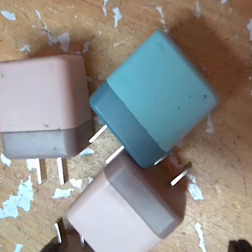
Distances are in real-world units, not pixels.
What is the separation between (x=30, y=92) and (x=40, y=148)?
0.085ft

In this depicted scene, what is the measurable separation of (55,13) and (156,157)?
0.090 m

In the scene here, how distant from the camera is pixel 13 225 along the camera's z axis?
0.192 metres

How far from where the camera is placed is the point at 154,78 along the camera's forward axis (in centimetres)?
11.9

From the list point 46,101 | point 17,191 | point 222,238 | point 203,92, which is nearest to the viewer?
point 203,92

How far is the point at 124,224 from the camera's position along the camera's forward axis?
0.138 meters

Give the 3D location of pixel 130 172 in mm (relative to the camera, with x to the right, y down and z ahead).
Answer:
(2, 19, 131)

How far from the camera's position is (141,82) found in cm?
12.1

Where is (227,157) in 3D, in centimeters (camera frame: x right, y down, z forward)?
(5.3, 1.4, 14.5)

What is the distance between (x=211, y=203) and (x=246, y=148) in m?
0.033

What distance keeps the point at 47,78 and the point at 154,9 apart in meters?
0.061

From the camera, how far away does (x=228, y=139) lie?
14.3cm

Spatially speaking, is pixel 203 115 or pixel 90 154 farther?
pixel 90 154

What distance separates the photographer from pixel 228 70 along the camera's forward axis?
13.5cm

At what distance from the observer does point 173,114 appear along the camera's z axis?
120 mm

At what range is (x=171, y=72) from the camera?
11.6cm

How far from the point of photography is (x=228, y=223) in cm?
15.3

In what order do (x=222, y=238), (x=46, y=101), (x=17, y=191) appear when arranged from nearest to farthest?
(x=46, y=101)
(x=222, y=238)
(x=17, y=191)

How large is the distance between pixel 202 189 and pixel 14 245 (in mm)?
125

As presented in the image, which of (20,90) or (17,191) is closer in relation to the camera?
(20,90)

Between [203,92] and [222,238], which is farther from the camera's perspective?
[222,238]

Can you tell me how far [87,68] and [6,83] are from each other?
4.0cm

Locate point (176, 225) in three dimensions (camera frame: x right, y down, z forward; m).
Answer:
(0.023, 0.041, 0.132)
